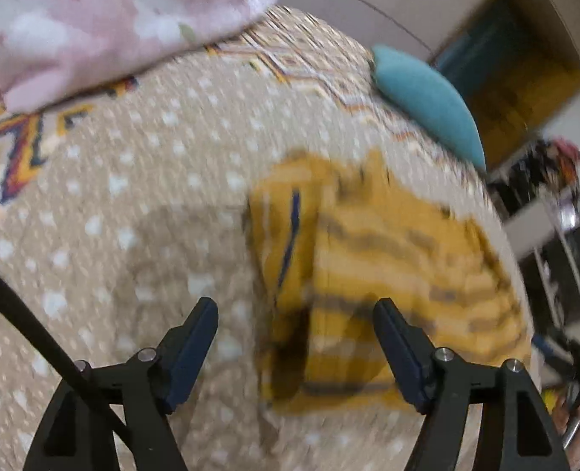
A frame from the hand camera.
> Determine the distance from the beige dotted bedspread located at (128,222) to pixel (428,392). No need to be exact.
Roughly 180 millimetres.
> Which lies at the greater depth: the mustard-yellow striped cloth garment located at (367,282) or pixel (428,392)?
The mustard-yellow striped cloth garment located at (367,282).
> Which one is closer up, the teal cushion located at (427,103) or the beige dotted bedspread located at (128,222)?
The beige dotted bedspread.
